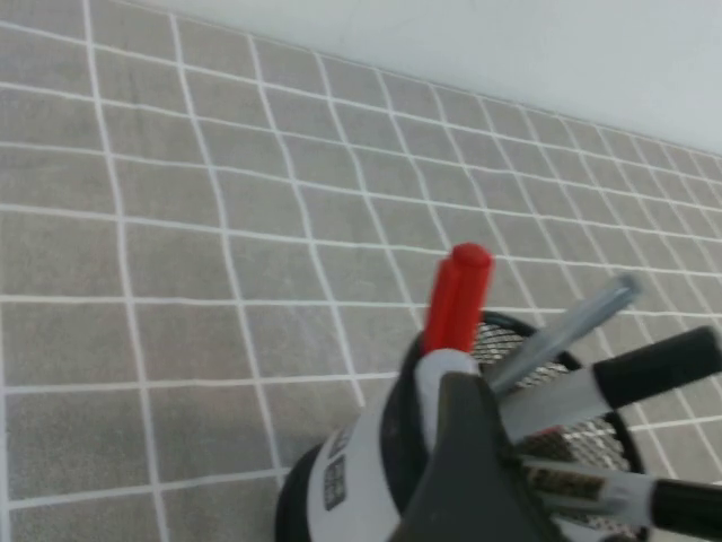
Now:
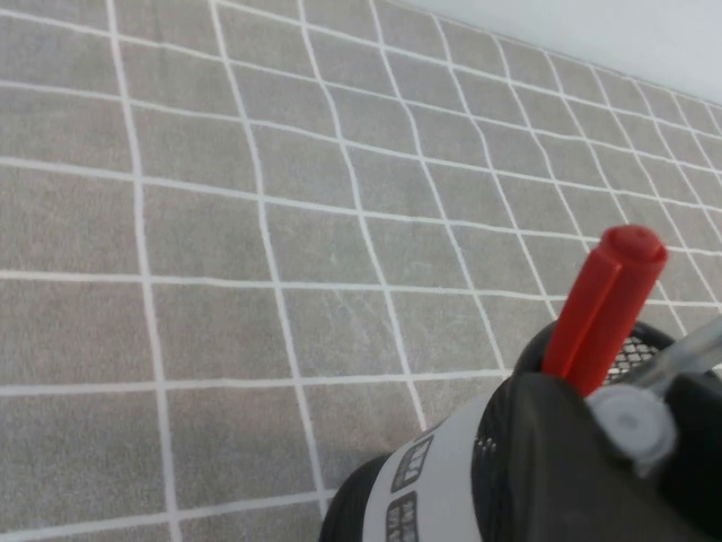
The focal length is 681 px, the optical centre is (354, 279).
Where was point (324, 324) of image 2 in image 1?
[280, 334]
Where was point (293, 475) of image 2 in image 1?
[255, 456]
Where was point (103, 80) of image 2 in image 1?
[89, 138]
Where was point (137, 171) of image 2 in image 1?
[119, 212]
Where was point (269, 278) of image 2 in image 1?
[232, 297]
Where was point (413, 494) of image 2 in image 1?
[342, 457]
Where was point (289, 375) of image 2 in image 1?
[250, 376]
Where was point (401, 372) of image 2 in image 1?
[346, 372]
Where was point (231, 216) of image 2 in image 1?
[200, 247]
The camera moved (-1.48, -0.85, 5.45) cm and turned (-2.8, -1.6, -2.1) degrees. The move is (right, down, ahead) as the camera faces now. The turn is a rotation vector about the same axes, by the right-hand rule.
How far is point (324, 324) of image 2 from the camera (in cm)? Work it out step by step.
In image 1: (280, 334)
Lens distortion: small
Corrected for the turn = (280, 334) rotated by (2.8, 1.6, 2.1) degrees = (298, 298)
Shift in x = 298 - 324 = -26 px
Pixels from centre = 298 - 354 = -56 px
Depth = (focal length * move right - pixels from centre * move ahead) / shift = (681 * (-1.48) - (-56) * 5.45) / (-26) = (-1007.88 - (-305.2)) / (-26) = -702.68 / (-26) = 27.0 cm
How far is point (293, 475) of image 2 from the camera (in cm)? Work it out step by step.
In image 1: (255, 456)
Lens distortion: small
Corrected for the turn = (255, 456) rotated by (2.8, 1.6, 2.1) degrees = (270, 417)
Shift in y = 417 - 475 = -58 px
Pixels from centre = 417 - 279 = 138 px
Depth = (focal length * move down - pixels from centre * move ahead) / shift = (681 * (-0.85) - 138 * 5.45) / (-58) = (-578.85 - 752.1) / (-58) = -1330.95 / (-58) = 22.9 cm
